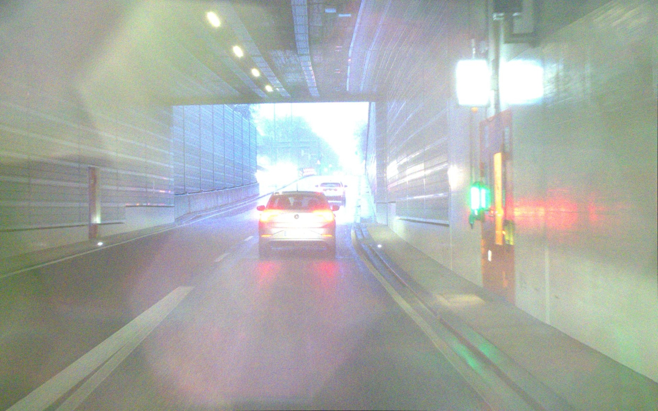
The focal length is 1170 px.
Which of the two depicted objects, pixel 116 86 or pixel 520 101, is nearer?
pixel 520 101

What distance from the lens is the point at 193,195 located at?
164ft

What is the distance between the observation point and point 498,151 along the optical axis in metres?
16.1

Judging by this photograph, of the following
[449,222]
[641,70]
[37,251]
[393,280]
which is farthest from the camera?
[37,251]

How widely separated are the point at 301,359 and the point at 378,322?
2794 millimetres

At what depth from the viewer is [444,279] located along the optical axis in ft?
60.1

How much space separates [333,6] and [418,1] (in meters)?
1.67

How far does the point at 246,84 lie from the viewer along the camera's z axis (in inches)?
1657

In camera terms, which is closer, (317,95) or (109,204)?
(109,204)

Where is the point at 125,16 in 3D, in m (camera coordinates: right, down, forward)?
(-4.08, -3.73, 23.82)

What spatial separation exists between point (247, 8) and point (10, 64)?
490cm

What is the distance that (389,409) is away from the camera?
8.00 m

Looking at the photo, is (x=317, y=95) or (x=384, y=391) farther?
(x=317, y=95)

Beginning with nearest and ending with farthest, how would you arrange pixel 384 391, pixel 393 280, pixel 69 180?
pixel 384 391
pixel 393 280
pixel 69 180

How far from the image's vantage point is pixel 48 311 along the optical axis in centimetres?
1388

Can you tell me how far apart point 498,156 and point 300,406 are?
864 centimetres

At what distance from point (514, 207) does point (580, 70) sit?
3.84 m

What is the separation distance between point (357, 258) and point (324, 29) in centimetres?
590

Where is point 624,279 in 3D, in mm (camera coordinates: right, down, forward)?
(2490, 654, 9824)

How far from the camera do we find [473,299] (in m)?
15.1

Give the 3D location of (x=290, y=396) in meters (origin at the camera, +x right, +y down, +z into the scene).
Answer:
(-0.26, 1.41, 8.52)

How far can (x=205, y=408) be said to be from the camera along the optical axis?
7985 millimetres

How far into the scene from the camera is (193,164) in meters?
51.5
